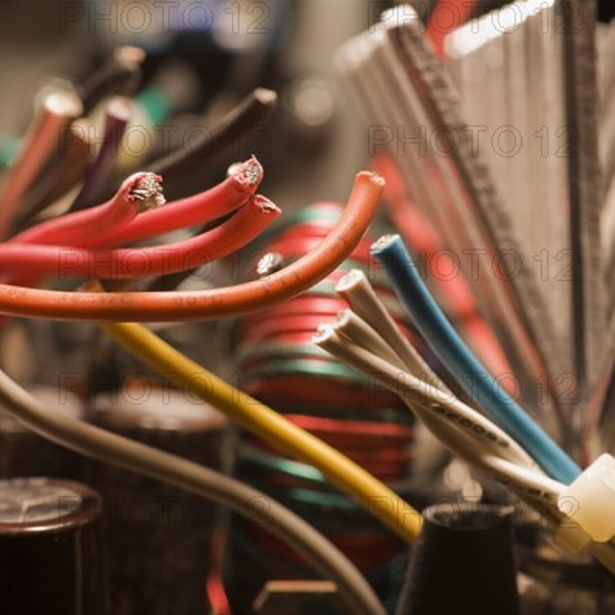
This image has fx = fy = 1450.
(1) How far does the yellow insulated wire at 271,428 sit from the red insulated wire at 76,268? A rough figure will do. Spell it out.
Solution: two centimetres
(2) I need to know which of the pink insulated wire at 31,159 and the yellow insulated wire at 271,428 is farther from the camera.
Solution: the pink insulated wire
